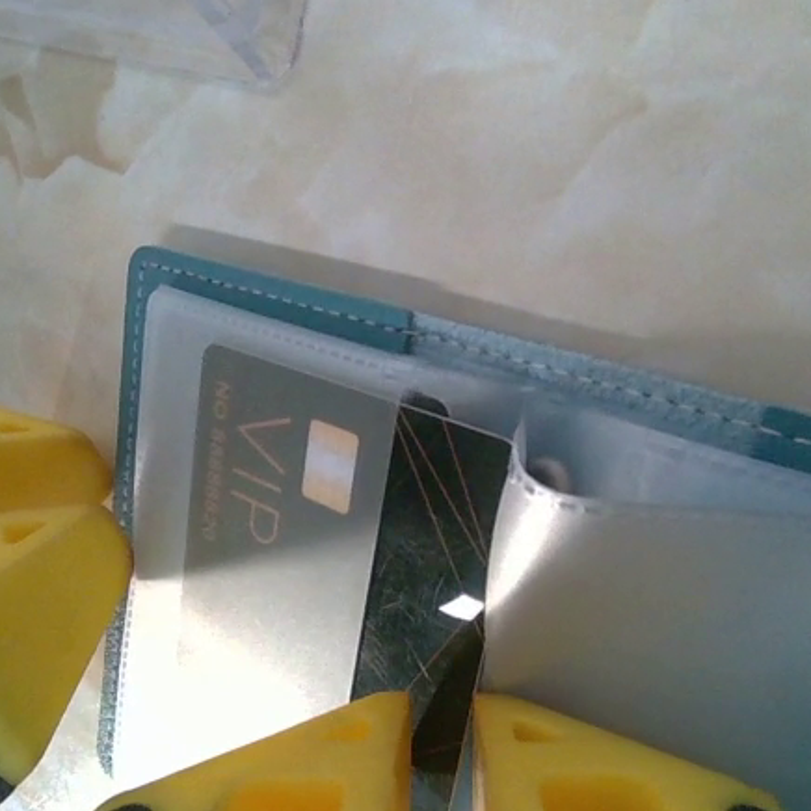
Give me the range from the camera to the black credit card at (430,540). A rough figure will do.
~9 cm.
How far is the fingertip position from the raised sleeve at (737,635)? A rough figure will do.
~4 cm.
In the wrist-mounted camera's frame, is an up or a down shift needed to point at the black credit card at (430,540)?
Up.
